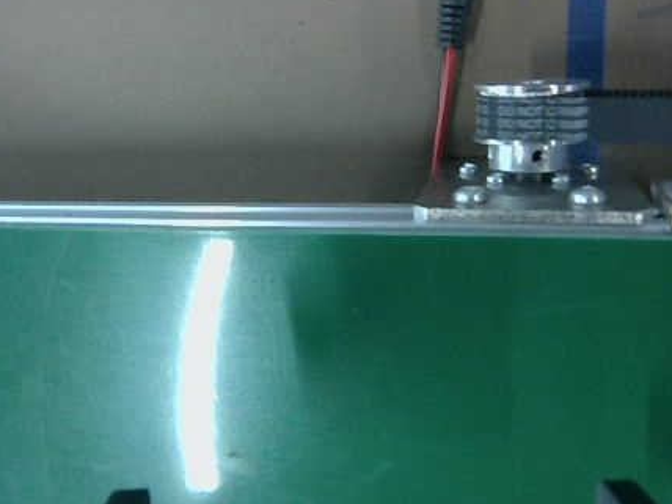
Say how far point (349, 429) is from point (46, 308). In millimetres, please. 82 mm
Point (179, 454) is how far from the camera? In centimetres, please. 19 cm.
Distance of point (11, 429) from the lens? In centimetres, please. Roughly 20 cm.
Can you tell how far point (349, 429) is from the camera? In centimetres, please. 17 cm from the camera.
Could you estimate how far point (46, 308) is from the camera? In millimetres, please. About 183 mm from the camera.
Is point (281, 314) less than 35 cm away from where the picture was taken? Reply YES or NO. YES
